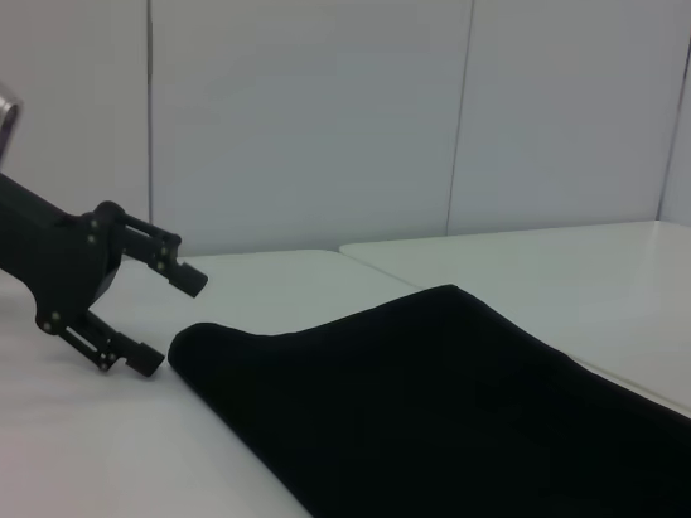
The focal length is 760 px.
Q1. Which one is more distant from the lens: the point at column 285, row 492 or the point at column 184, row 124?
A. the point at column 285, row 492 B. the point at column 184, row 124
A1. B.

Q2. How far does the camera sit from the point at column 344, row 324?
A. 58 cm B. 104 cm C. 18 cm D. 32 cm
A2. A.

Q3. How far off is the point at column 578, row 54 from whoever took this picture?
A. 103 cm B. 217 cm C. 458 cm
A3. A.

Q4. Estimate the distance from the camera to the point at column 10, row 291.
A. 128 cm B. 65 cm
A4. B.

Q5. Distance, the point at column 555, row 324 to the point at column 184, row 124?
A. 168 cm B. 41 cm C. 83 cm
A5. B.

